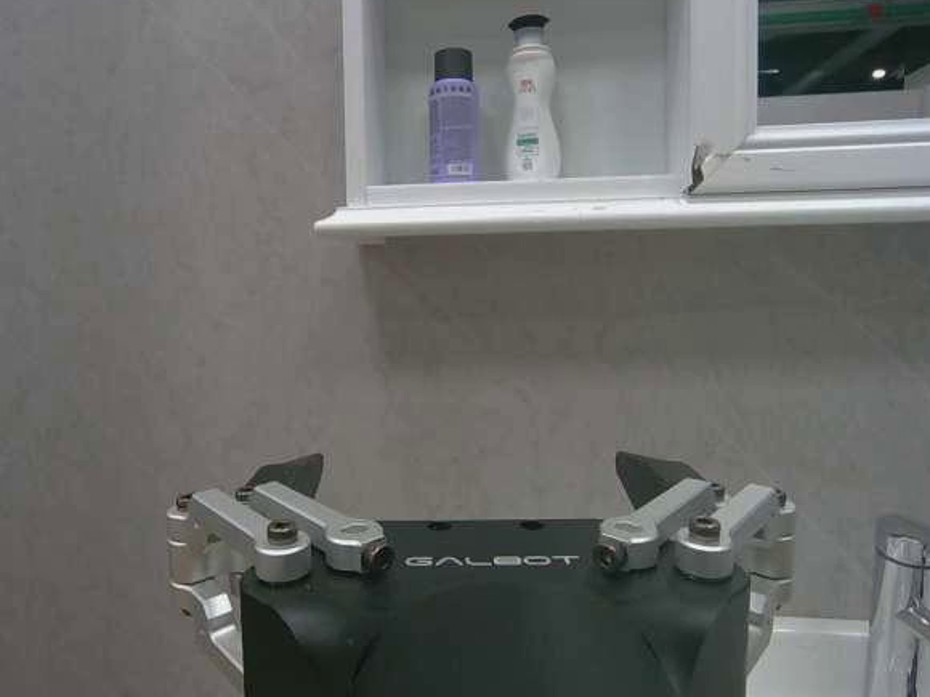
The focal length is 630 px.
- the purple bottle at (452, 116) width (real) (m): 0.045
- the purple bottle at (452, 116) major axis length (m): 0.123
- 3D dist the purple bottle at (452, 116) to the white bottle at (528, 100) (m): 0.066
- the white bottle at (528, 100) depth (m): 0.540
